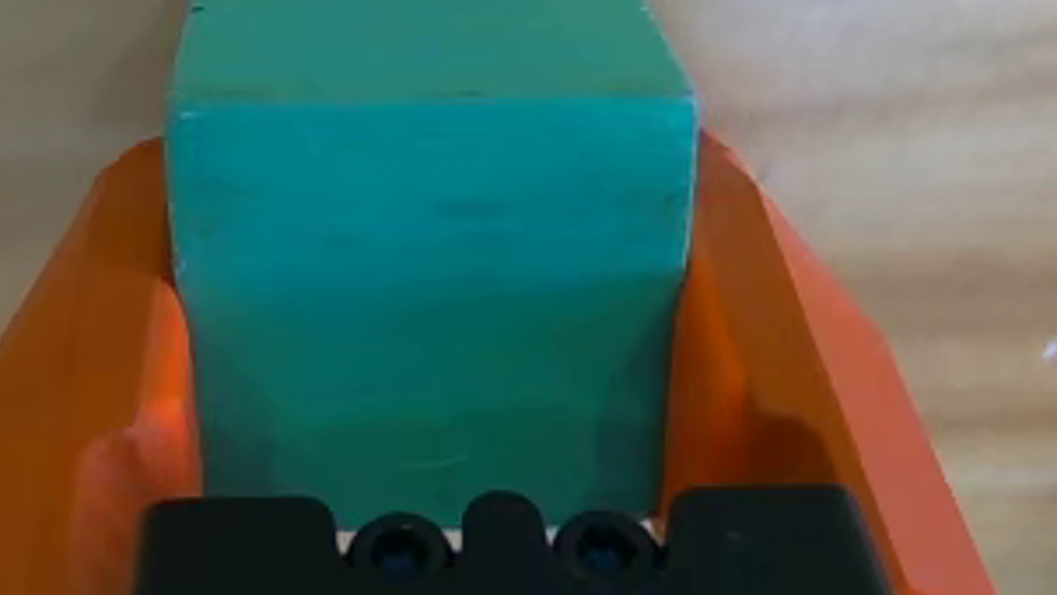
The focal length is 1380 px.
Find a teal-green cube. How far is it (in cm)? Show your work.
Position in the image: (425, 134)
Edges: (173, 232), (687, 232)
Size in the image = 687 - 173 = 514 px
True size: about 4.2 cm
Distance from the camera = focal length * true size / size in the image = 1380 * 4.2 / 514 = 11.3 cm
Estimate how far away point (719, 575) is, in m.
0.076
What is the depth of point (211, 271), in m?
0.114
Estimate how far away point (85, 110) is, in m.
0.152
